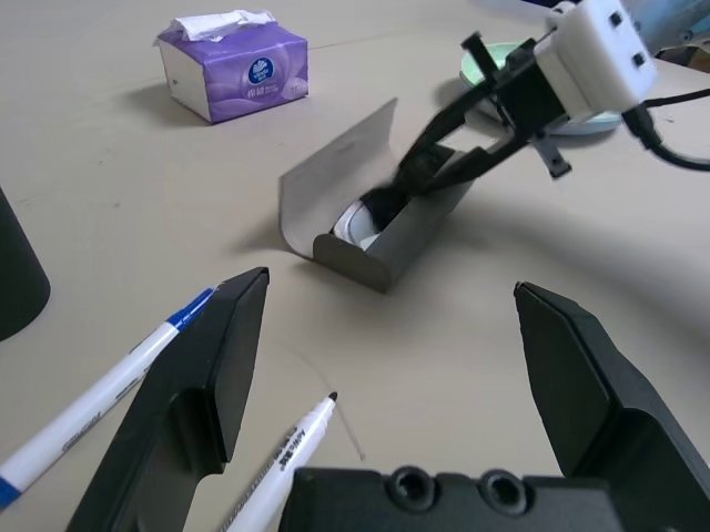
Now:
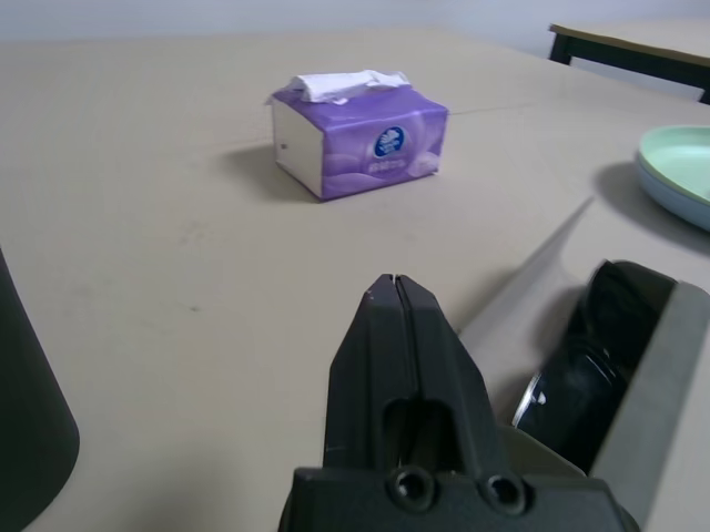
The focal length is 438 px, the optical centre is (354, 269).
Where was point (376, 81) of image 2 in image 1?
[245, 20]
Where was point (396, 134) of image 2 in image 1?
[265, 64]
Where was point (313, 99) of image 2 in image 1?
[191, 38]
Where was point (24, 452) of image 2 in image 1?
[16, 275]
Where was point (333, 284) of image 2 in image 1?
[222, 181]
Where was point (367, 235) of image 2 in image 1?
[249, 146]
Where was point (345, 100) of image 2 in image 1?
[220, 37]
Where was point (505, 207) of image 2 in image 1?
[360, 118]
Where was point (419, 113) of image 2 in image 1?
[282, 45]
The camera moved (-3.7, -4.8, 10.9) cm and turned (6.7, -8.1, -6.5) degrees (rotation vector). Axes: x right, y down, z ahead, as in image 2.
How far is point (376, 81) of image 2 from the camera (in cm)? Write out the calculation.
Same point in image 1: (245, 20)
Lens distortion: small
Corrected for the turn = (245, 20) rotated by (-6.7, 8.1, 6.5) degrees = (337, 81)
Parallax in x = 337 - 376 = -39 px
Pixels from centre = 337 - 354 = -17 px
Depth = (focal length × move right - pixels from centre × move ahead) / parallax = (438 × (-3.7) - (-17) × 10.9) / (-39) = (-1620.6 - (-185.3)) / (-39) = -1435.3 / (-39) = 36.8 cm
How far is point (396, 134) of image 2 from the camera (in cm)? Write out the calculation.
Same point in image 1: (265, 64)
Lens distortion: small
Corrected for the turn = (265, 64) rotated by (-6.7, 8.1, 6.5) degrees = (350, 121)
Parallax in x = 350 - 396 = -46 px
Pixels from centre = 350 - 354 = -4 px
Depth = (focal length × move right - pixels from centre × move ahead) / parallax = (438 × (-3.7) - (-4) × 10.9) / (-46) = (-1620.6 - (-43.6)) / (-46) = -1577 / (-46) = 34.3 cm
